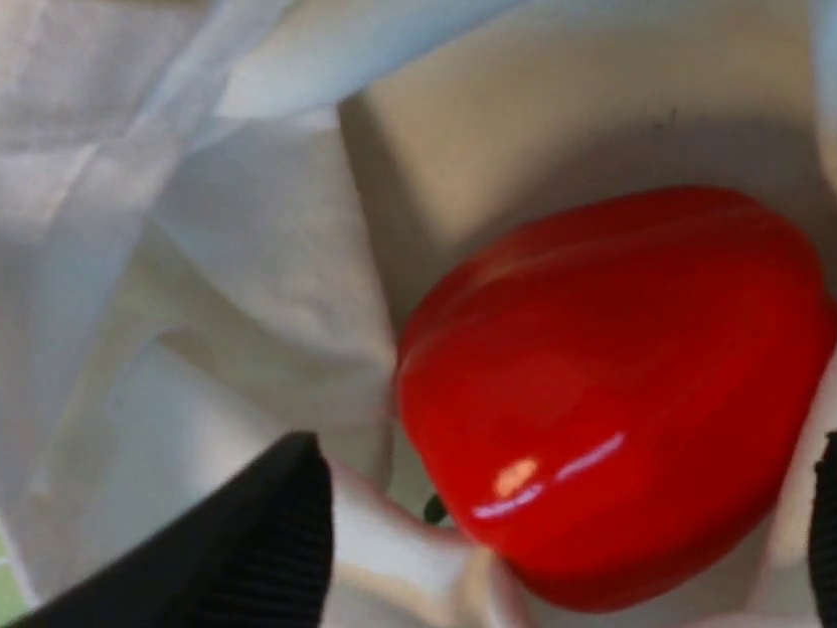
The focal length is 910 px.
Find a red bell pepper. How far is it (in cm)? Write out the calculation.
Pixel: (615, 352)
Opposite edges: (443, 500), (820, 271)
Size in the image = √((820 − 443)² + (500 − 271)²) = 441 px
Real size ≈ 7.8 cm
Distance from the camera = focal length × real size ÷ size in the image = 910 × 7.8 ÷ 441 = 16.1 cm
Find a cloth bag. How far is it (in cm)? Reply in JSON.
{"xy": [92, 334], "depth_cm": 16.0}
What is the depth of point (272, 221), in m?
0.175
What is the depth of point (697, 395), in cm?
14.9
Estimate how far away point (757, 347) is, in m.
0.152
